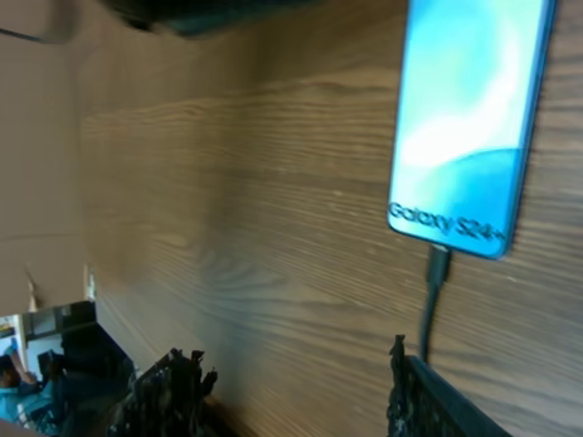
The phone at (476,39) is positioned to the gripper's right.
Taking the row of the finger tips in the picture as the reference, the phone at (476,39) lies above it.
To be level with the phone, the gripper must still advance 15.2 centimeters.
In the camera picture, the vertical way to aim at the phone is up.
